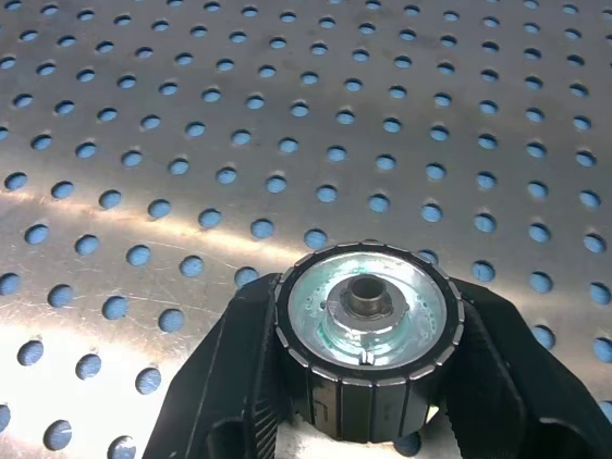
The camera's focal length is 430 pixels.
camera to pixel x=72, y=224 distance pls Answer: 5.1 inches.
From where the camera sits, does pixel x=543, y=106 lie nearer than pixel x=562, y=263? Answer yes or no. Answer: No.
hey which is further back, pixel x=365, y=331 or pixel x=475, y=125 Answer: Pixel x=475, y=125.
